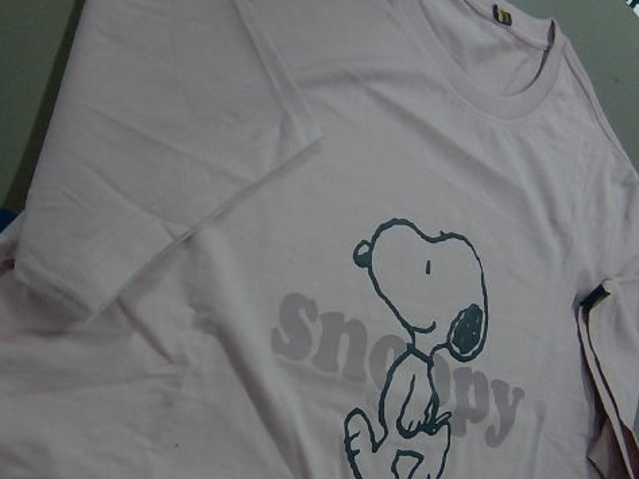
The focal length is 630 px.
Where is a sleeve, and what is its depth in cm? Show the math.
Pixel: (179, 111)
Edges: (70, 57), (199, 221)
Span in the image = sqrt((199 - 70)**2 + (221 - 57)**2) = 209 px
Actual span ~ 9.0 cm
Distance = focal length * actual span / span in the image = 630 * 9.0 / 209 = 27.1 cm
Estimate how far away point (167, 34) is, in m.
0.296
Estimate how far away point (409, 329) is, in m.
0.375
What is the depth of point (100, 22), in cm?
27.8
